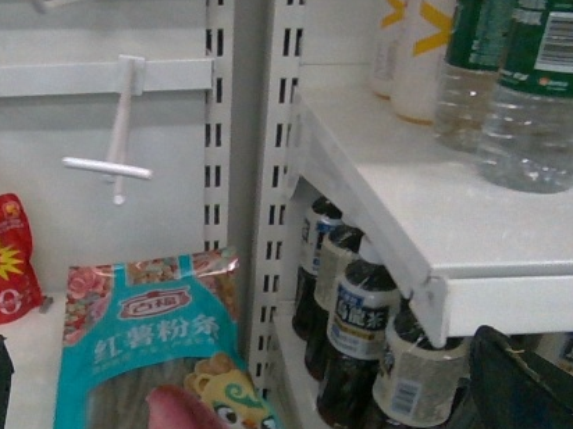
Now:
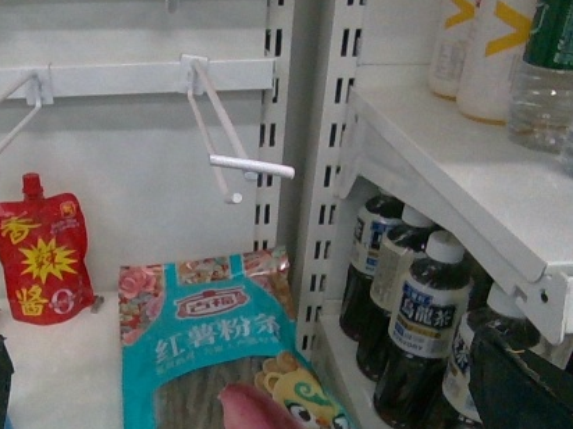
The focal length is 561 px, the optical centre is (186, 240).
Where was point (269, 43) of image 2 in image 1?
[210, 43]
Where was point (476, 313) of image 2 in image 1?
[403, 314]
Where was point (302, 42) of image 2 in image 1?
[248, 41]
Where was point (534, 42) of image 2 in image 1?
[453, 42]
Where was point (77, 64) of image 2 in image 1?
[15, 64]
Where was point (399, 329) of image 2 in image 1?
[335, 331]
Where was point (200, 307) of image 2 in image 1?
[143, 308]
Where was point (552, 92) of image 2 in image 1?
[472, 92]
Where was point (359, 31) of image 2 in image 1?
[300, 30]
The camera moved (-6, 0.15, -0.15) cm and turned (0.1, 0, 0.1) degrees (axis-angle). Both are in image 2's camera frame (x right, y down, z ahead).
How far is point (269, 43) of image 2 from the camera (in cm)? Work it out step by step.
Same point in image 1: (210, 43)
Lens distortion: small
Corrected for the turn = (210, 43) rotated by (-0.1, 0, -0.1) degrees = (210, 44)
Parallax in x = 210 - 269 = -59 px
Pixels from centre = 210 - 186 = 24 px
Depth = (focal length × move right - pixels from centre × move ahead) / parallax = (561 × (-6) - 24 × (-0.15)) / (-59) = (-3366 - (-3.6)) / (-59) = -3362.4 / (-59) = 57.0 cm
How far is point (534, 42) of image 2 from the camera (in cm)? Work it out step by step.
Same point in image 1: (453, 42)
Lens distortion: small
Corrected for the turn = (453, 42) rotated by (-0.1, 0, -0.1) degrees = (452, 43)
Parallax in x = 452 - 534 = -82 px
Pixels from centre = 452 - 186 = 266 px
Depth = (focal length × move right - pixels from centre × move ahead) / parallax = (561 × (-6) - 266 × (-0.15)) / (-82) = (-3366 - (-39.9)) / (-82) = -3326.1 / (-82) = 40.6 cm
